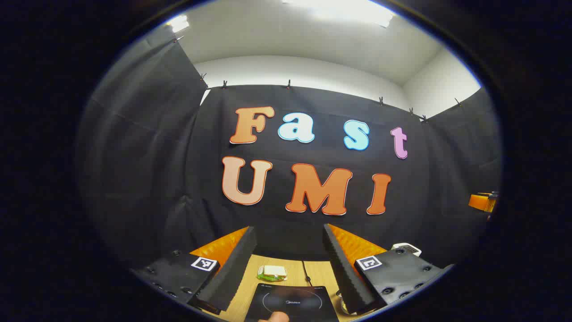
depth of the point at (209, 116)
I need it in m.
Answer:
0.943 meters.
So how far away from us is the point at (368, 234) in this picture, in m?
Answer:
0.640 meters.
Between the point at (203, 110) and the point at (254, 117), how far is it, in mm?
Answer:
467 millimeters.
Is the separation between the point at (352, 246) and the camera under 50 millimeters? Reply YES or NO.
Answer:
NO.
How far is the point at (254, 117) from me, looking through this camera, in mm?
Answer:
947 millimeters.
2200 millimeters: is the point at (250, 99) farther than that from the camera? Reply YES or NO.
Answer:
NO.
